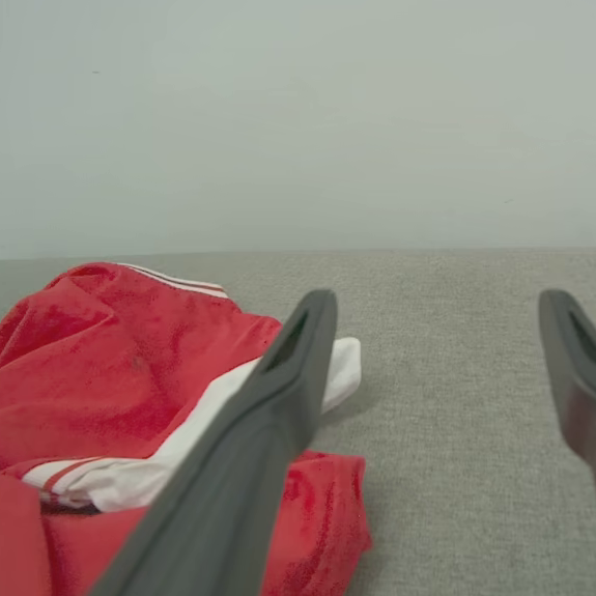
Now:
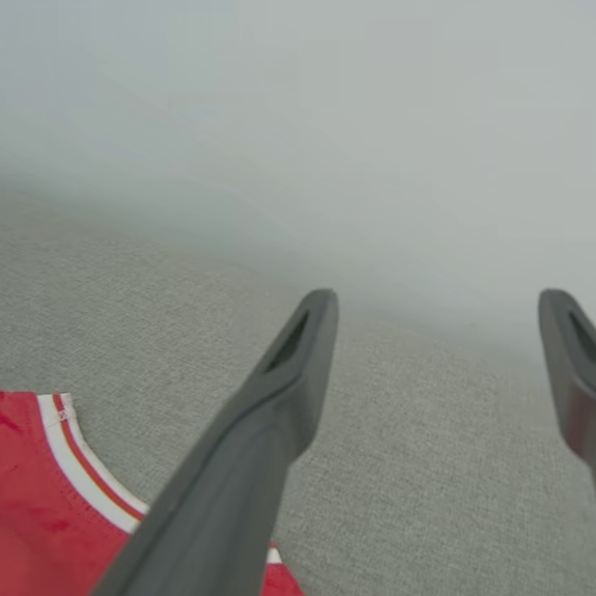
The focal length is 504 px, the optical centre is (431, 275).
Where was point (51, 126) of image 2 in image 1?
[95, 202]
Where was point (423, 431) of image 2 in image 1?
[542, 285]
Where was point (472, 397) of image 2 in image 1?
[565, 260]
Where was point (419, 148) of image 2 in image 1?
[435, 103]
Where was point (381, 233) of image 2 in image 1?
[421, 192]
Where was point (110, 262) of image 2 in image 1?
[218, 264]
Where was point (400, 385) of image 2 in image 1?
[505, 266]
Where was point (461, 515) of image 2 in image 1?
out of view
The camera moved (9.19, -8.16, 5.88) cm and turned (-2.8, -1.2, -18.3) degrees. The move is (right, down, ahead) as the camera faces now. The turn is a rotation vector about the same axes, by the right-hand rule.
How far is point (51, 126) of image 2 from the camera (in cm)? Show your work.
In image 1: (95, 202)
Lens distortion: too large to triangulate
Depth ~ 61.0 cm
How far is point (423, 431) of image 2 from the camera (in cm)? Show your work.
In image 1: (542, 285)
Lens distortion: small
With the camera's turn undone = (542, 285) rotated by (2.8, 1.2, 18.3) degrees = (548, 297)
Parallax in y = 297 - 431 = -134 px
Pixels from centre = 297 - 275 = 22 px
Depth = (focal length * move down - pixels from centre * move ahead) / parallax = (504 * (-8.16) - 22 * 5.88) / (-134) = (-4112.64 - 129.36) / (-134) = -4242 / (-134) = 31.7 cm
